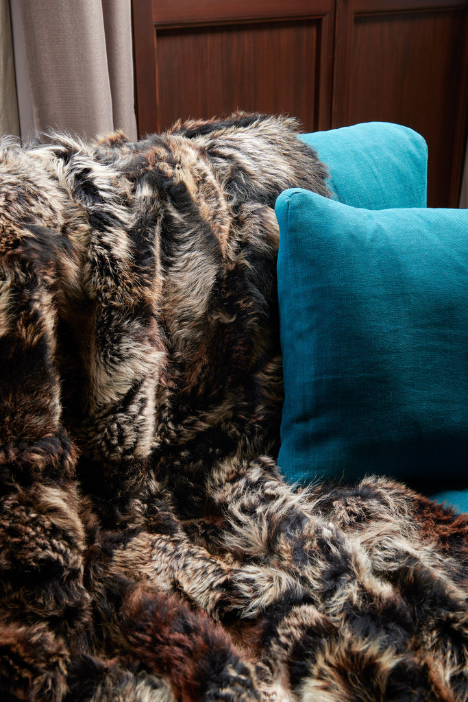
(1) Depth estimate for the blue linen cushion at pixel [374, 164], please. Answer in centimetres.
Solution: 176
